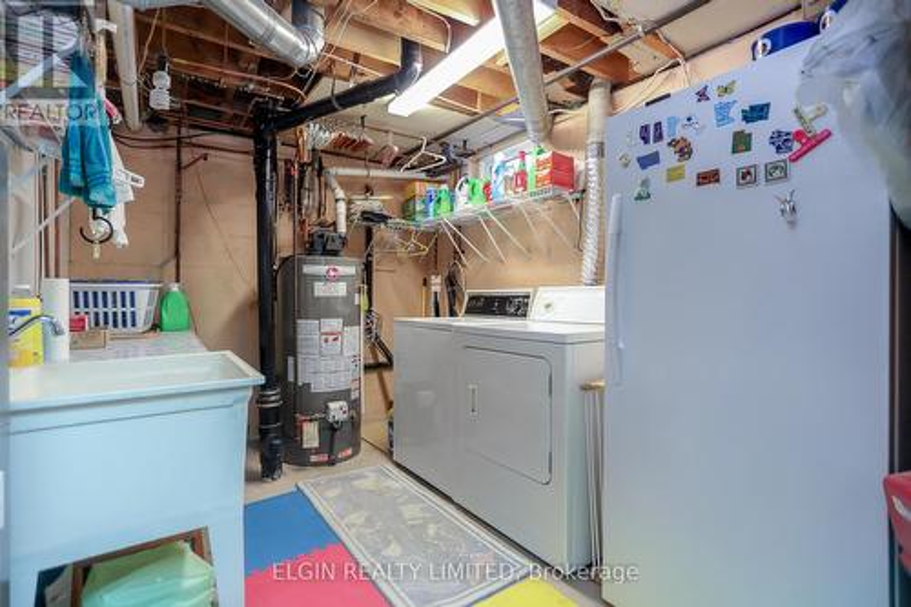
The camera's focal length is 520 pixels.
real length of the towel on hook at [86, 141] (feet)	1.4
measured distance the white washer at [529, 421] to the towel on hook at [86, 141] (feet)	5.8
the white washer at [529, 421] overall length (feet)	3.5
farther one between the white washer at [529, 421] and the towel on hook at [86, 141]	white washer
